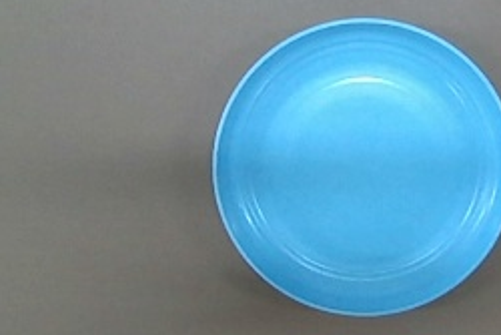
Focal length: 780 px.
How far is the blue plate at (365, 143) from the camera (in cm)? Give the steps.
Actual size ≈ 19.7 cm
Opposite edges: (365, 19), (365, 315)
Apparent size = 315 − 19 = 296 px
Distance from the camera = focal length × actual size ÷ apparent size = 780 × 19.7 ÷ 296 = 51.9 cm
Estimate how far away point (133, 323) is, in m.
0.548
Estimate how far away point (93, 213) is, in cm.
53.3
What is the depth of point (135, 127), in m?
0.523
